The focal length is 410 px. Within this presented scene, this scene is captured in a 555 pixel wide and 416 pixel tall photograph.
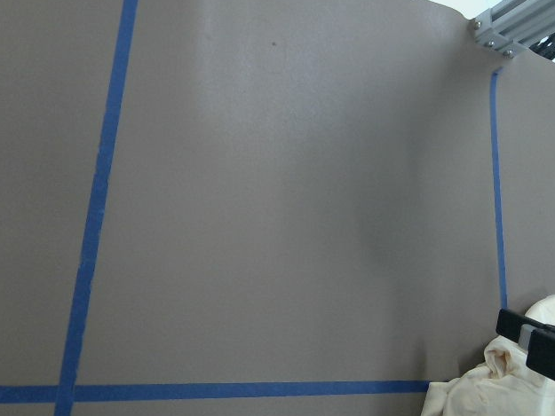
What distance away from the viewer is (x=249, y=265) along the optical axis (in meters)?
0.316

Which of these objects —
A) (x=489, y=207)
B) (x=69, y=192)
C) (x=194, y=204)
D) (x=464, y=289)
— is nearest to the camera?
(x=69, y=192)

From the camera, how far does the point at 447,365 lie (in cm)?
38.1

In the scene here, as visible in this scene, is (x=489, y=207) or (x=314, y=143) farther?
(x=489, y=207)

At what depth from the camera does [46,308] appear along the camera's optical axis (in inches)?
10.03

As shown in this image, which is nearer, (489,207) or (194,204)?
(194,204)

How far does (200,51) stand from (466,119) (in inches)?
11.64

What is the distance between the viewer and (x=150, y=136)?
0.301m

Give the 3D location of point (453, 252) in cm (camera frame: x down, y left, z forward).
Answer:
(4.4, -17.4, 40.9)

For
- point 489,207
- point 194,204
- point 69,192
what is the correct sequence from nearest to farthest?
point 69,192, point 194,204, point 489,207

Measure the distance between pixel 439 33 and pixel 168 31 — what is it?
0.301m

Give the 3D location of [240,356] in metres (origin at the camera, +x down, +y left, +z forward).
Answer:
(0.108, 0.027, 0.301)

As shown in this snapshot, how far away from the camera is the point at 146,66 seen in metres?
0.309

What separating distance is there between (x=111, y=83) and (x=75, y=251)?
12.1 centimetres

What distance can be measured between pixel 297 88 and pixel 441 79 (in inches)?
7.16

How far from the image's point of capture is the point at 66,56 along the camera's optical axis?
28.5 centimetres

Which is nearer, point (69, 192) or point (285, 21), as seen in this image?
point (69, 192)

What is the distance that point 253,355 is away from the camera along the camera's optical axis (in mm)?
305

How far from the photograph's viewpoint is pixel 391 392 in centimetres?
35.0

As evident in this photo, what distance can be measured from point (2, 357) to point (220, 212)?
0.535ft

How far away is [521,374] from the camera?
0.401 m

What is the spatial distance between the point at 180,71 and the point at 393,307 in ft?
0.878

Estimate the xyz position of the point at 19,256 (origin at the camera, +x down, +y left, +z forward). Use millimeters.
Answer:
(30, 159, 253)
